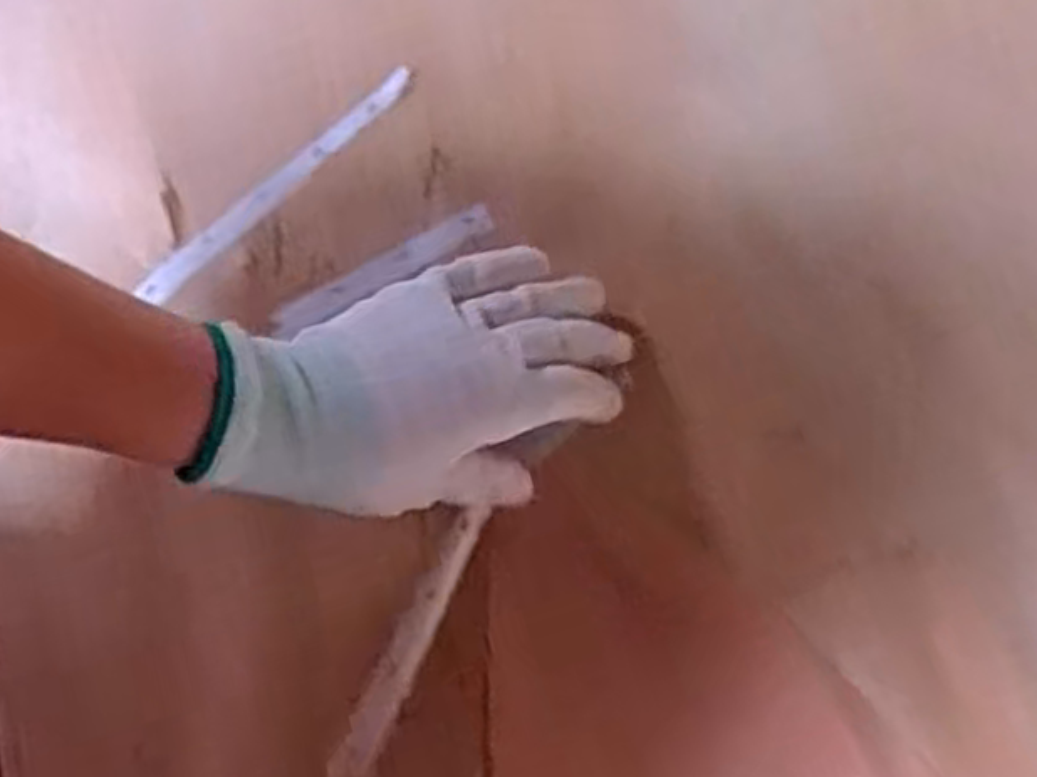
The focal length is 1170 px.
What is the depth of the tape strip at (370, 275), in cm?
52.2
